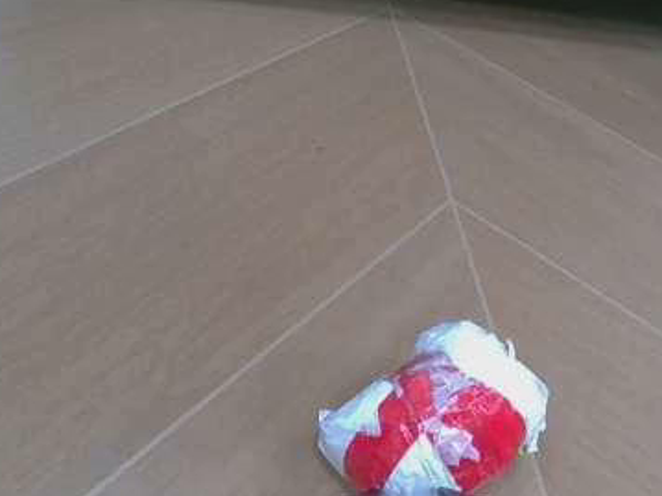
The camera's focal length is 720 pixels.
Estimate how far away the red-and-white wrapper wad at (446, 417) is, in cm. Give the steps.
True span: about 7.0 cm
Edges: (353, 488), (519, 362)
Span in the image = sqrt((519 - 353)^2 + (488 - 362)^2) = 208 px
Depth = focal length * true span / span in the image = 720 * 7.0 / 208 = 24.2 cm
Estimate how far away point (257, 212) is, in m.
0.33
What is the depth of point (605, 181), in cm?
40.8
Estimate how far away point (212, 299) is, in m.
0.30
